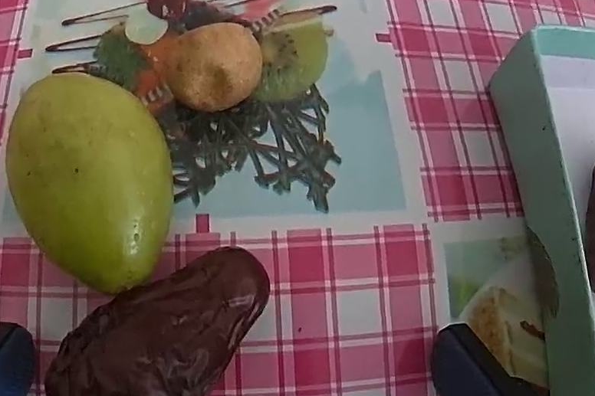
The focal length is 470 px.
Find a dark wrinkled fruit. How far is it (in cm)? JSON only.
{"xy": [126, 377], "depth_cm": 8.4}
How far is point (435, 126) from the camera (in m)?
0.13
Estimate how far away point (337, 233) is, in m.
0.12
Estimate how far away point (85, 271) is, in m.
0.10
